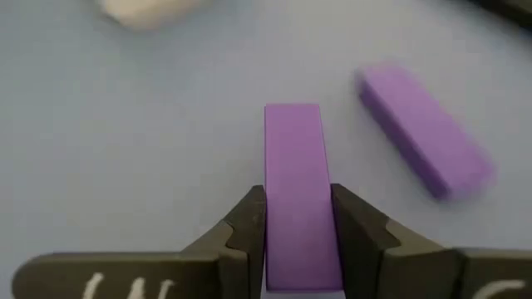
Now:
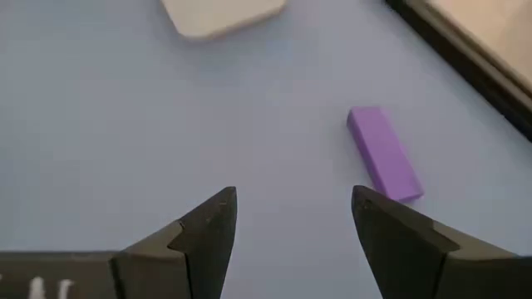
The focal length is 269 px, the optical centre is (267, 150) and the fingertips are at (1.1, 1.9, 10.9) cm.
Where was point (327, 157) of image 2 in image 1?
[338, 140]
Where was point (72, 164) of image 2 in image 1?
out of view
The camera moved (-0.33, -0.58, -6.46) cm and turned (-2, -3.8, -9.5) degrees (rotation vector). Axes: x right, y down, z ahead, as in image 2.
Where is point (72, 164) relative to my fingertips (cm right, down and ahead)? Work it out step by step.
Match in image 1: out of view, so can't triangulate
Depth ≈ 21.6 cm
Right of the camera ≈ -15.8 cm
Down from the camera ≈ 1.2 cm
Offset = (right, down, depth) − fingertips = (-15.8, 1.2, 21.6) − (1.1, 1.9, 10.9) = (-16.9, -0.7, 10.7) cm
Would the fingertips close on that exact spot? no
